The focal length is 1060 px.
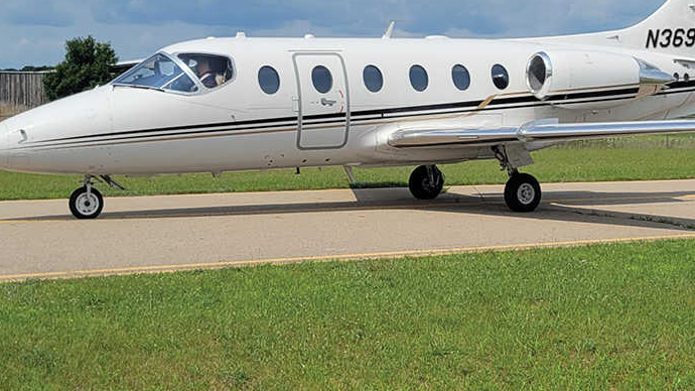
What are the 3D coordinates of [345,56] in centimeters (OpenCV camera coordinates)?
(-2, -229, 1748)

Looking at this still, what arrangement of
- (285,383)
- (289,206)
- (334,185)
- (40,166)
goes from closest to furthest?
(285,383) → (40,166) → (289,206) → (334,185)

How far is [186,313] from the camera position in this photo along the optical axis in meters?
8.25

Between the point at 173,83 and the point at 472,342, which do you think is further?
the point at 173,83

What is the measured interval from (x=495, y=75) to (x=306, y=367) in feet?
41.7

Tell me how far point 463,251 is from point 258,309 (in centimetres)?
432

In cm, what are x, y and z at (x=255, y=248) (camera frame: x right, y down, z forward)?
(-108, 62, 1270)

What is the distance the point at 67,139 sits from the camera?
15.4 metres

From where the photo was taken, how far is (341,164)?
17797mm

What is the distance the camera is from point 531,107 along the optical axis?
18822 millimetres

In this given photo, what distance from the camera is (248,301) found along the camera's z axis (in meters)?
8.73

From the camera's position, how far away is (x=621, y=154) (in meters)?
35.0

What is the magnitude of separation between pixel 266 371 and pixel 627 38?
15.9 metres

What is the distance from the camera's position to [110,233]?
1431 centimetres

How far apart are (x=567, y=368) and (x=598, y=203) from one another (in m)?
12.5

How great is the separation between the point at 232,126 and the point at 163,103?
3.58 feet

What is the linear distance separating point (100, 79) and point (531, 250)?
182ft

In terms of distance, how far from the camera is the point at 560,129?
16968 millimetres

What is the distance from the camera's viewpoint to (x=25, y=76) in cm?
6627

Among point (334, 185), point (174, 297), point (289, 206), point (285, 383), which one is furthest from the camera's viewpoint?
point (334, 185)

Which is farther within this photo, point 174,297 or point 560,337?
point 174,297

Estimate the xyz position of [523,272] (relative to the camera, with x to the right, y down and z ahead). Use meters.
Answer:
(1.67, 0.73, 10.05)

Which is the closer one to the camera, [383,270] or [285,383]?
[285,383]
